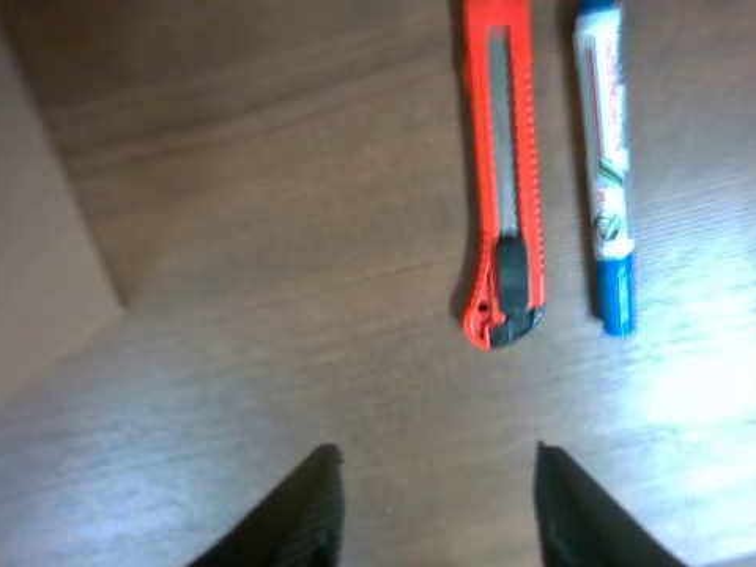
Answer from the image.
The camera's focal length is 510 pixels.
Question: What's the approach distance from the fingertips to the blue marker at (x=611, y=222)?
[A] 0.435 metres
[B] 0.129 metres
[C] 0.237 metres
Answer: [B]

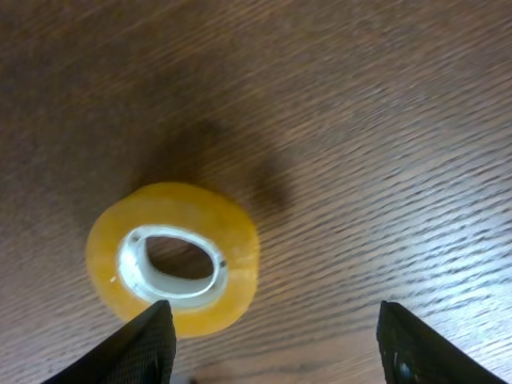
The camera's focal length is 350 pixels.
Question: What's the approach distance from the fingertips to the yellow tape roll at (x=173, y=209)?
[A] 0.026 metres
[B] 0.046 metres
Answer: [A]

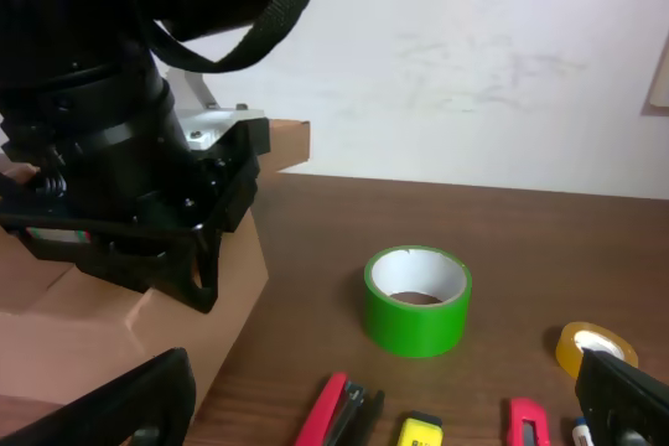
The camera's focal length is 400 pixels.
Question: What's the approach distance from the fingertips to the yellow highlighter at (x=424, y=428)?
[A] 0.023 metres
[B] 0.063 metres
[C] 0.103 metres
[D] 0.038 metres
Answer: [C]

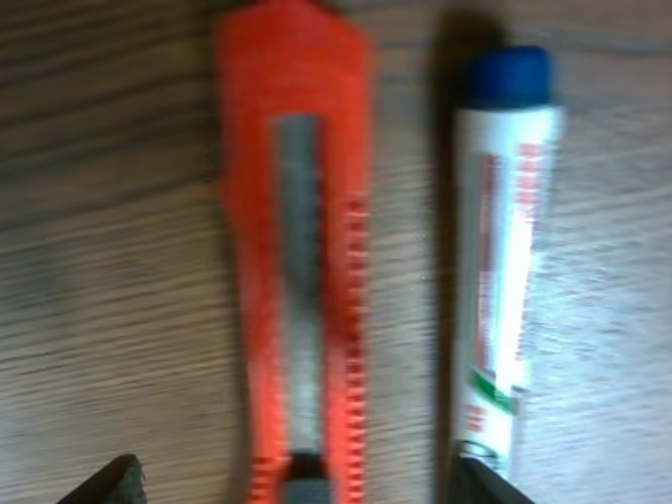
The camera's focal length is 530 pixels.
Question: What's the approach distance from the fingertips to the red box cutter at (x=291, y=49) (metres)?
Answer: 0.022 metres.

